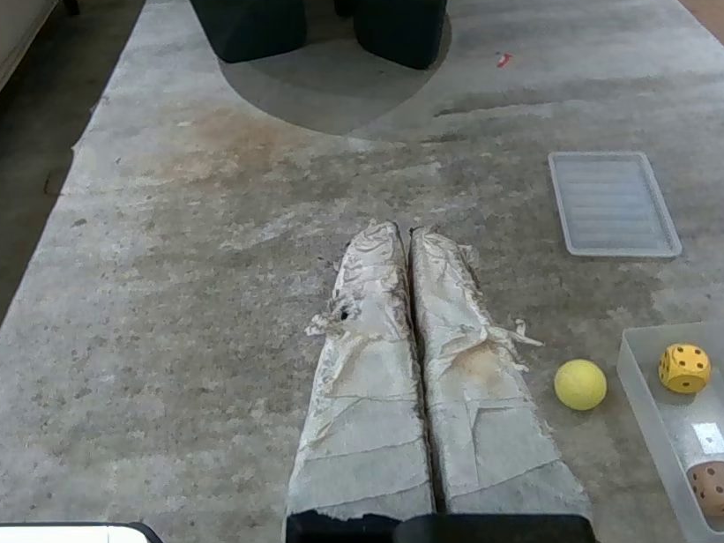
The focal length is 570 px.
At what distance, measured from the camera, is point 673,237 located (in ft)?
3.15

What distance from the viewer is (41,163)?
125.1 centimetres

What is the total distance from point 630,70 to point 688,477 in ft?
3.24

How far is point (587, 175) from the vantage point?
108.6 centimetres

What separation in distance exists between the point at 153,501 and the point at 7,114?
113.6cm

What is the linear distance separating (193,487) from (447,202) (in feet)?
2.13

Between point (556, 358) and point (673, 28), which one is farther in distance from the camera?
point (673, 28)

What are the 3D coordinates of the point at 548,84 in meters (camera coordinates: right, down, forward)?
(0.425, -0.430, 1.306)

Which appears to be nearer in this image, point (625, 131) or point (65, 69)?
point (625, 131)

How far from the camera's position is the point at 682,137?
45.10 inches

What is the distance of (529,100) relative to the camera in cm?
126.3

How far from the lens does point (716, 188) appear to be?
1.04 m

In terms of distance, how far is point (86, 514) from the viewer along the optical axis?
0.73 metres

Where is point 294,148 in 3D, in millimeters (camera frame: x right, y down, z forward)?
(-148, -263, 1215)

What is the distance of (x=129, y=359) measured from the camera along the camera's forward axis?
886 mm

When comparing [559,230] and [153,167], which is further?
[153,167]

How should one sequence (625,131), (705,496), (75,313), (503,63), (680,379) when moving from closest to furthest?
(705,496) < (680,379) < (75,313) < (625,131) < (503,63)

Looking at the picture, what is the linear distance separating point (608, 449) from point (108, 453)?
0.68m

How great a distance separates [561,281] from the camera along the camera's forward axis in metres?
0.92

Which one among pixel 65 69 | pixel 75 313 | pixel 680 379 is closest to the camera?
pixel 680 379

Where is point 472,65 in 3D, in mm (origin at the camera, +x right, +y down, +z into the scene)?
(266, -500, 1382)

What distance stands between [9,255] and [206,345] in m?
0.48

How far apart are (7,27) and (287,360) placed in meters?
1.03
